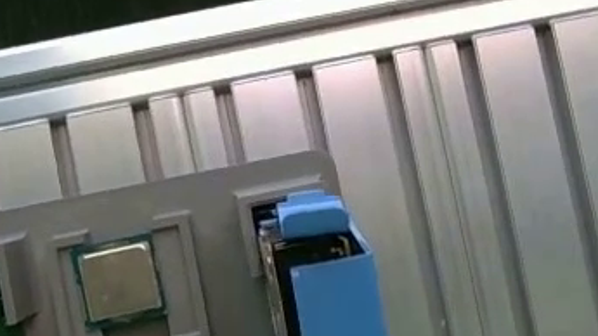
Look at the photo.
Q: What's the minimum gripper opening that fits around the small square silver chip located at (x=118, y=279) in m?
A: 0.033
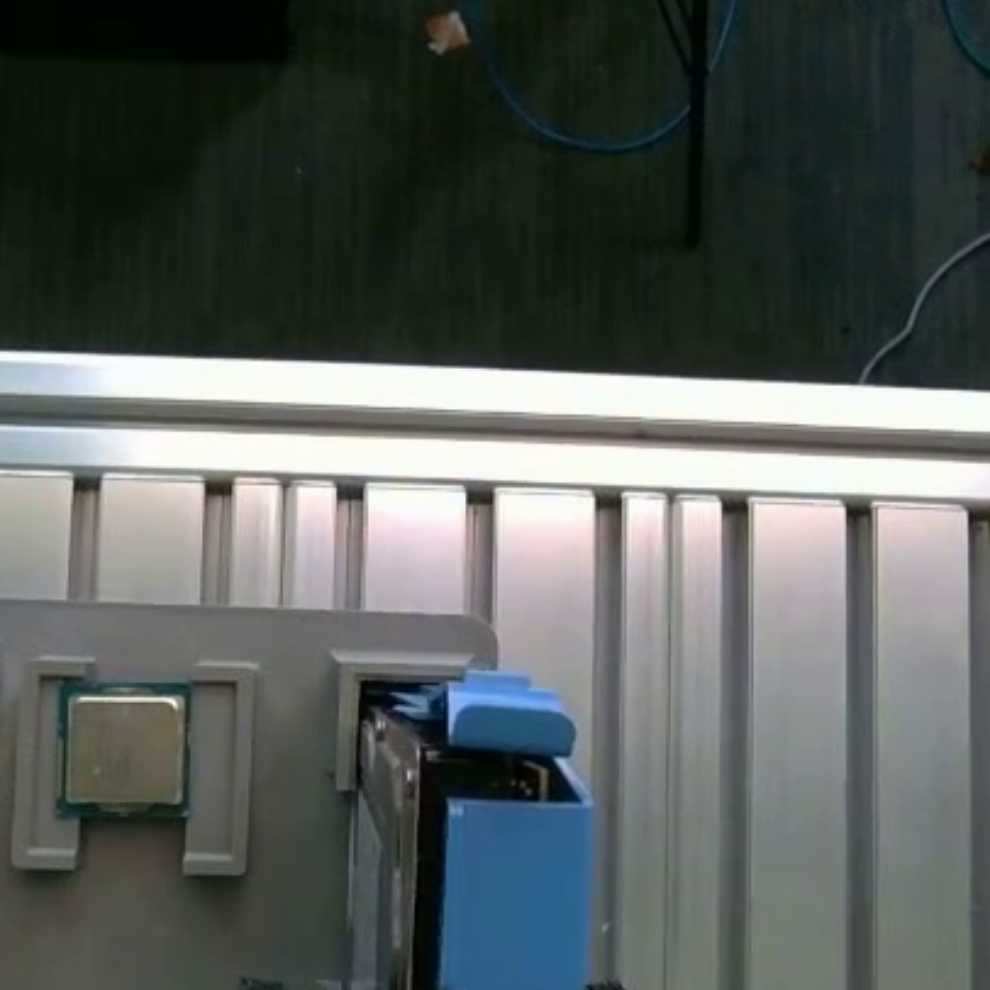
Q: What's the minimum gripper opening that fits around the small square chip located at (x=120, y=730) in m?
A: 0.034
